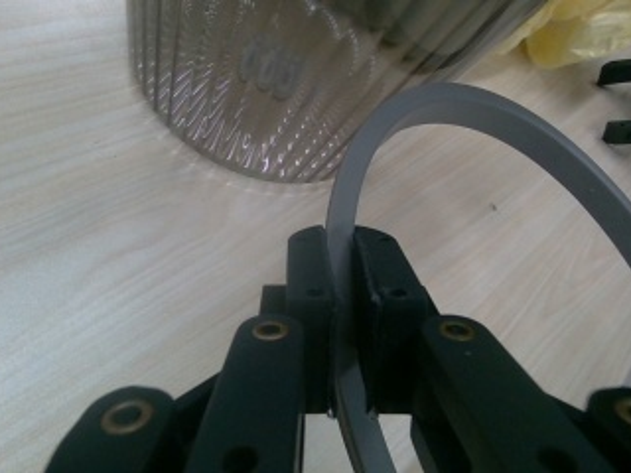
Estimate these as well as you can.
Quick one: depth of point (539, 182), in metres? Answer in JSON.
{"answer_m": 0.354}

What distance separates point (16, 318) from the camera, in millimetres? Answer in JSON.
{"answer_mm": 173}

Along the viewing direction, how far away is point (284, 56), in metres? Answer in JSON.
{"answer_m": 0.156}

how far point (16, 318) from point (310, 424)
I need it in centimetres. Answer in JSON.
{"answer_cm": 14.0}

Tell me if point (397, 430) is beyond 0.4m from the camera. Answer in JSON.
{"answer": false}

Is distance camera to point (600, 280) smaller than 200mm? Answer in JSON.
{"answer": false}

